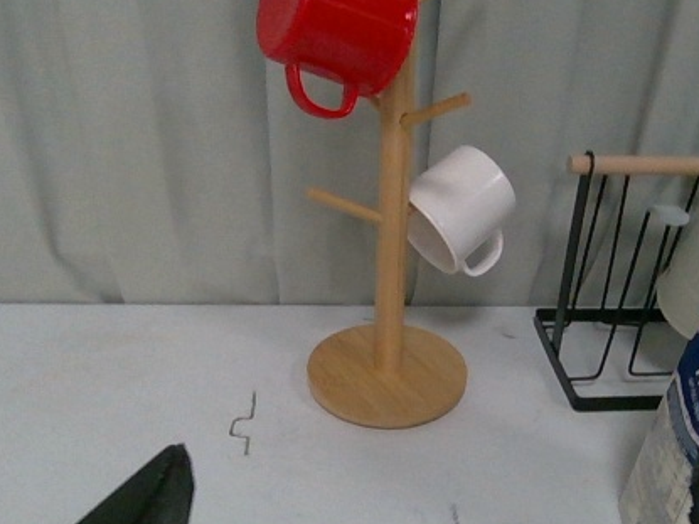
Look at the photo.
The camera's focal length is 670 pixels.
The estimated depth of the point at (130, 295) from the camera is 630 mm.
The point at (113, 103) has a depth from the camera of 512 mm.
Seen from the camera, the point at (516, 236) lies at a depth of 583 mm.
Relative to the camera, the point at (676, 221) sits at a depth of 425 mm.
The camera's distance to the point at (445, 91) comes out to 505 mm.
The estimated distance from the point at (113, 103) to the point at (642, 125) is 406 mm.
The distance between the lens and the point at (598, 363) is 550 mm.
